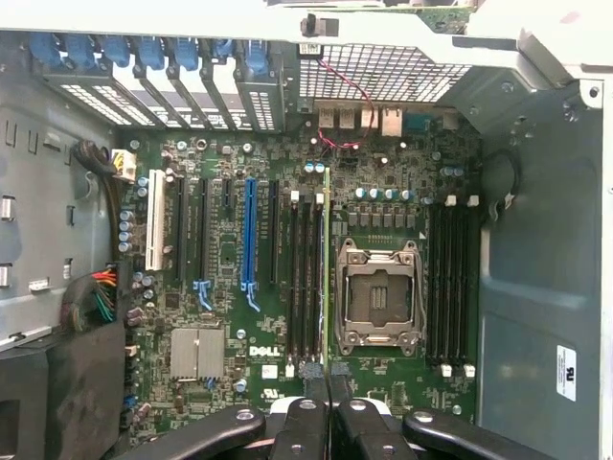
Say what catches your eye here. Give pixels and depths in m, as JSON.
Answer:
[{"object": "processor socket", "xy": [378, 296], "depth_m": 0.334}]

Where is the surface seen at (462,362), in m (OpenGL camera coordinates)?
(0.138, -0.113, -0.331)

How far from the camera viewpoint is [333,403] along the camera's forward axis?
0.11m

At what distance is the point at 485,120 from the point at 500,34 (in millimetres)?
78

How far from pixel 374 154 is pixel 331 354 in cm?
18.2

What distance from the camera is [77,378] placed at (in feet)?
0.79

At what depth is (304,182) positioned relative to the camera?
0.34 metres

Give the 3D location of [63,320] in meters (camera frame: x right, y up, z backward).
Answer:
(-0.168, -0.060, -0.259)

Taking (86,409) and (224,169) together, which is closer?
(86,409)

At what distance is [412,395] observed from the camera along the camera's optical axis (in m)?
0.34

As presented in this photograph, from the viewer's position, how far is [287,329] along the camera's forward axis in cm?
33.2

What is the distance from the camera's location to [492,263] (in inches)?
12.79

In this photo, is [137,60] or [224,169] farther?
[224,169]

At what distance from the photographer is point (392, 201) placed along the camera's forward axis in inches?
13.31

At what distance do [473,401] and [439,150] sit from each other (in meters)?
0.23

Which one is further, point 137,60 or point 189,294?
point 189,294

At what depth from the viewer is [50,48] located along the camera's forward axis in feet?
0.71

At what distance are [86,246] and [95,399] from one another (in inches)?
4.47
